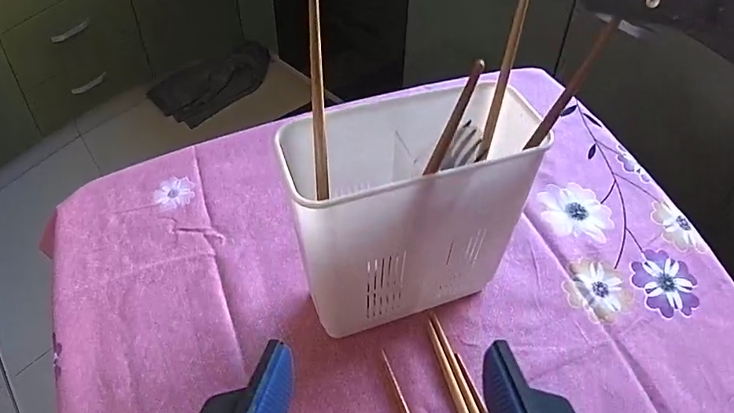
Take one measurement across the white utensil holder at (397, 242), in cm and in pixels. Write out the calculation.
Actual size ≈ 13.4 cm
Edges: (296, 232), (535, 174)
Size in pixels = √((535 − 296)² + (232 − 174)²) = 246 px
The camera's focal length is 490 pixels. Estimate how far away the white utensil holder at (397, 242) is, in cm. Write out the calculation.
Depth = focal length × actual size ÷ size in pixels = 490 × 13.4 ÷ 246 = 26.7 cm
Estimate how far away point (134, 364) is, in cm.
32.1
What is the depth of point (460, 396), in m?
0.318
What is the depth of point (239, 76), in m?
1.702
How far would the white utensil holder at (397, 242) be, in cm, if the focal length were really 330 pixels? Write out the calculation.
Depth = focal length × actual size ÷ size in pixels = 330 × 13.4 ÷ 246 = 18.0 cm
